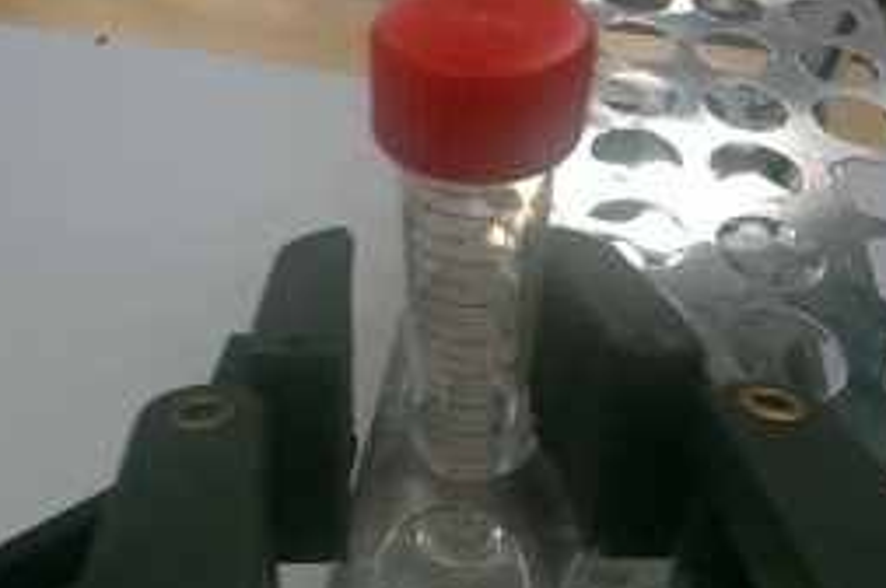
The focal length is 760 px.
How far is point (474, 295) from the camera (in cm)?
7.8
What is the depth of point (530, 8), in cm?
6.0
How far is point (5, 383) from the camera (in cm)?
20.4
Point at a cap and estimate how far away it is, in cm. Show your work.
Position in the image: (485, 40)
Endpoints: (372, 78), (590, 78)
Span in pixels = 590 - 372 = 218 px
True span ~ 1.7 cm
Distance from the camera = focal length * true span / span in pixels = 760 * 1.7 / 218 = 5.9 cm
